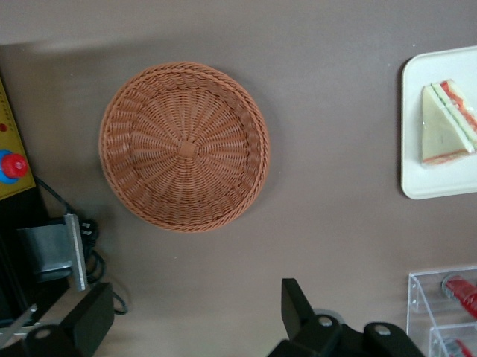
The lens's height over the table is 54.4 centimeters.
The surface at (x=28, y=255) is 8.1 centimeters above the table.
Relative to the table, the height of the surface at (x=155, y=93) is 2.0 centimeters.
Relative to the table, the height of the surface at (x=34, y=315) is 11.2 centimeters.
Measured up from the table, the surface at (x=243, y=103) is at 5.1 centimeters.
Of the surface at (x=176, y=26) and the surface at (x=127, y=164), the surface at (x=176, y=26) is lower.
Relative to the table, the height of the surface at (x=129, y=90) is 4.8 centimeters.
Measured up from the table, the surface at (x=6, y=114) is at 3.0 centimeters.
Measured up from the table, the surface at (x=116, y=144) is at 3.3 centimeters.
